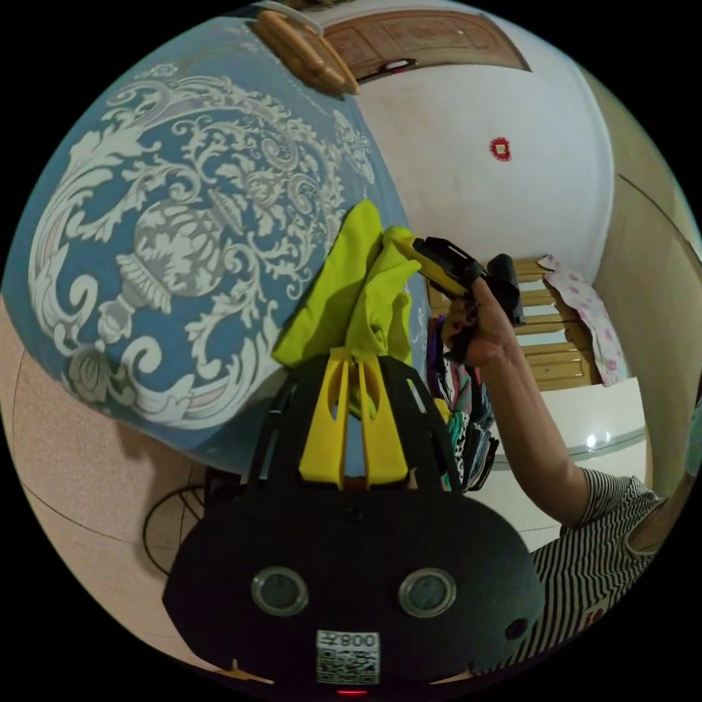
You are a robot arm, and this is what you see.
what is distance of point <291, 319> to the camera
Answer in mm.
197

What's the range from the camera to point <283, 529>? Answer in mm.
41

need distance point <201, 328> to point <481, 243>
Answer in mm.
3182

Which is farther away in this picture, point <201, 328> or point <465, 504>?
point <201, 328>

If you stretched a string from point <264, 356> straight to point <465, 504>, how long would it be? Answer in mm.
164

